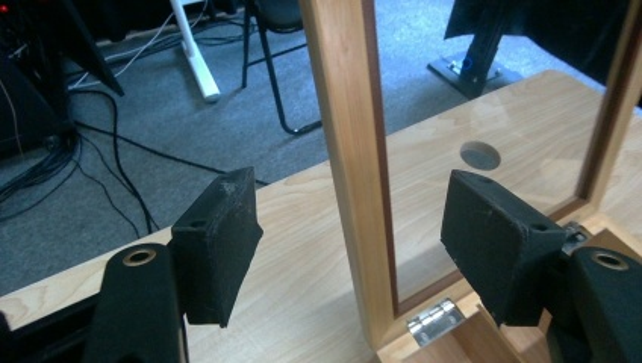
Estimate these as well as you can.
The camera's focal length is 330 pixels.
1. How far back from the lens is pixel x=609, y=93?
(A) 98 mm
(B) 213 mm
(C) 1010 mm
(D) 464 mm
B
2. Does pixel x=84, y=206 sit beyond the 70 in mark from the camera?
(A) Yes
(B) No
B
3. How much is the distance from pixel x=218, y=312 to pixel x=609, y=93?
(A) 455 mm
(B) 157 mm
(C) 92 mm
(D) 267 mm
D
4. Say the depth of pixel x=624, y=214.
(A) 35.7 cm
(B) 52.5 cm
A
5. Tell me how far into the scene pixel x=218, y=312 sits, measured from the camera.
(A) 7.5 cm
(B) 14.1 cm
A
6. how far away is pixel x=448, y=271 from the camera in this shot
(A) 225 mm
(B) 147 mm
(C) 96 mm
A
